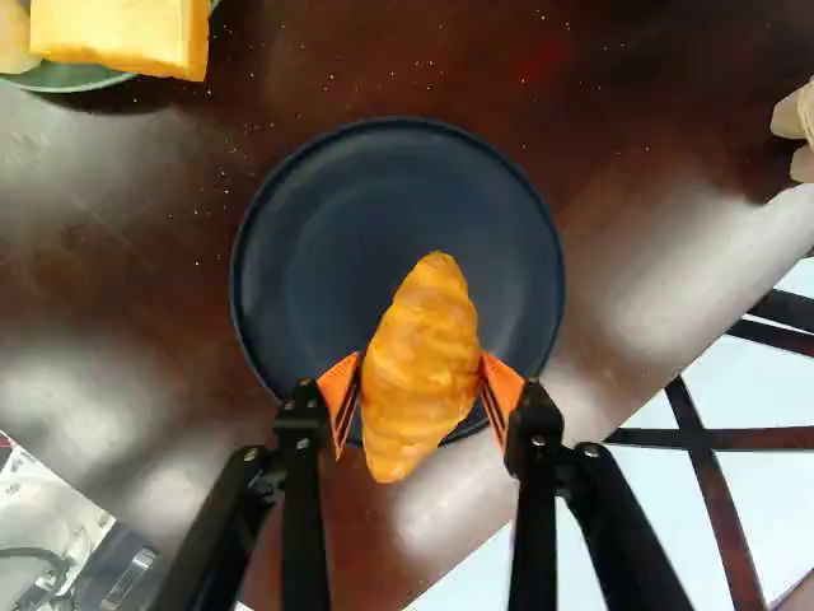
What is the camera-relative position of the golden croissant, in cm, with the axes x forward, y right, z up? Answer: (15.8, 0.1, -2.7)
